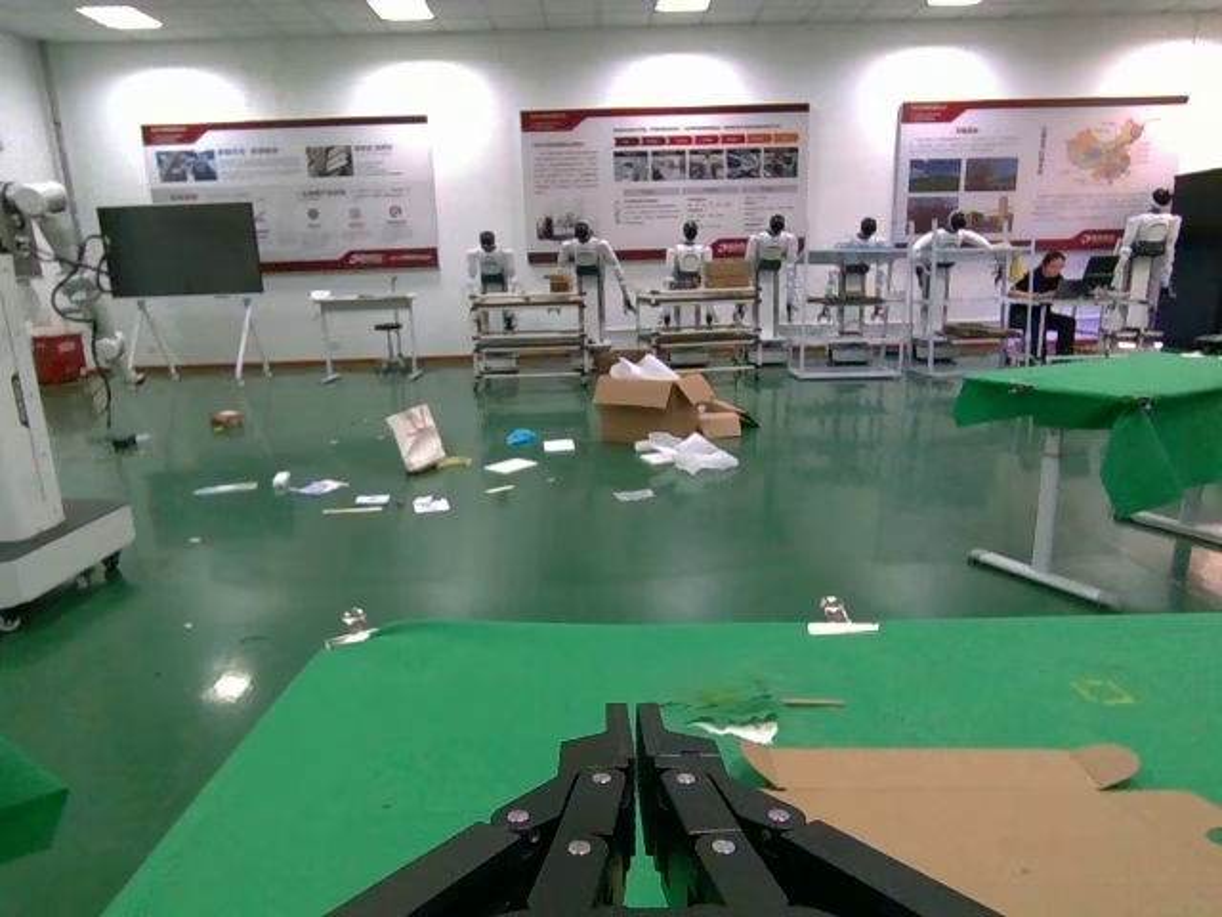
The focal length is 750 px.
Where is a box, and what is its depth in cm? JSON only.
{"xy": [638, 409], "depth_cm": 420.6}
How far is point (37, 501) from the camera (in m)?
2.40
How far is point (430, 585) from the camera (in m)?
2.60
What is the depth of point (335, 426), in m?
4.85
